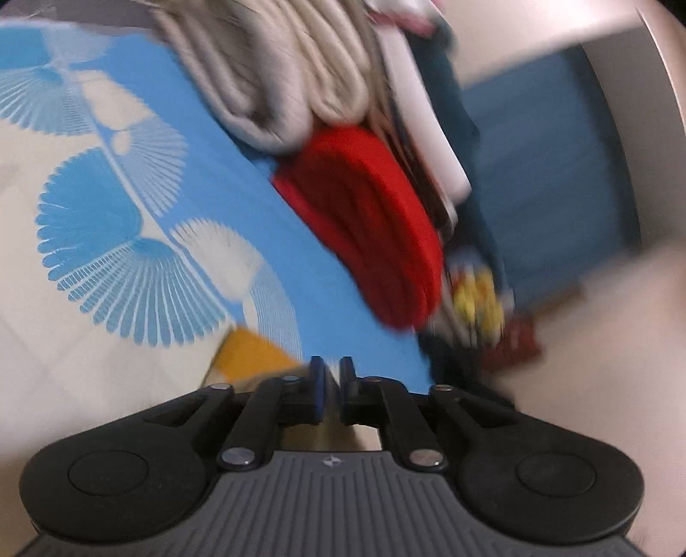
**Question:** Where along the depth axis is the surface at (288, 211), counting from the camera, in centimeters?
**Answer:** 62.0 centimeters

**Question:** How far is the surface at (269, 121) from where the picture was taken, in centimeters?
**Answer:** 53.0 centimeters

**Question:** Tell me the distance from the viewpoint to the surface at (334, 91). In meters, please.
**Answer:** 0.559 meters

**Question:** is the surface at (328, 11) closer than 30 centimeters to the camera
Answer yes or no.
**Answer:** no

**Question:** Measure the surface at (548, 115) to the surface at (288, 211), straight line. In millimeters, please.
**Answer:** 1747 millimeters

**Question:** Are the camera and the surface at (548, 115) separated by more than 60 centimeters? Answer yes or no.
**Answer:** yes

